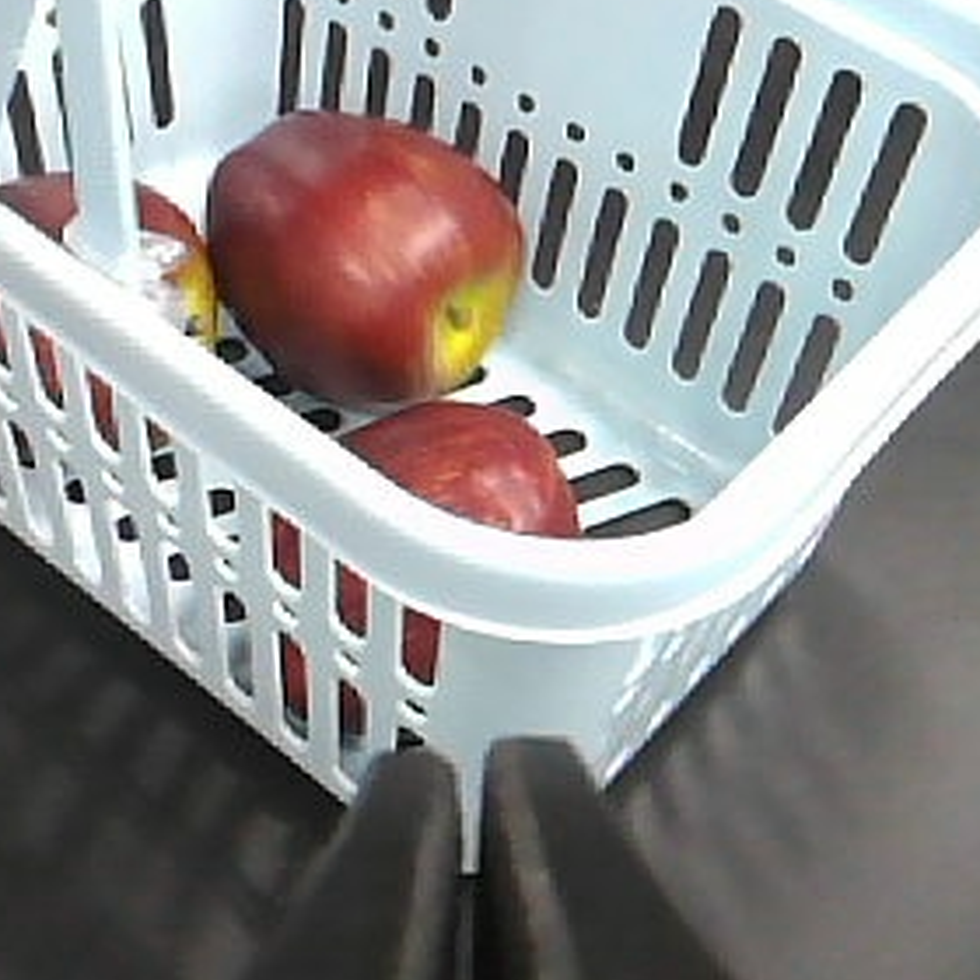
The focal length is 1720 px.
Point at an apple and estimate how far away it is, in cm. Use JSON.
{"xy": [365, 250], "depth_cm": 43.1}
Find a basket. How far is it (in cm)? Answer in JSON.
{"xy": [796, 162], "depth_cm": 40.7}
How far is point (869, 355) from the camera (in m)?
0.310
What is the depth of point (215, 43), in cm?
50.4
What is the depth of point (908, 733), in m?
0.427
